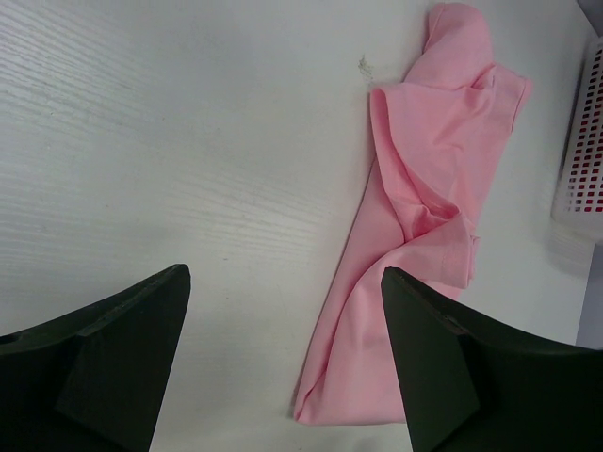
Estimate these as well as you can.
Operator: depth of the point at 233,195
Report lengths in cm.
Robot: 24.2 centimetres
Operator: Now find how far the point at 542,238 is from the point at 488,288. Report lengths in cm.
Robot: 15.3 centimetres
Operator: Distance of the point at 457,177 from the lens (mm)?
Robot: 347 millimetres
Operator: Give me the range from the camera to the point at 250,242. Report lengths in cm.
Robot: 25.3 centimetres
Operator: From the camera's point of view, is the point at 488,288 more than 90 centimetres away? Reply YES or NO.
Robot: NO
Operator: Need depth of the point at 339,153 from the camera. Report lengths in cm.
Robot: 29.1 centimetres
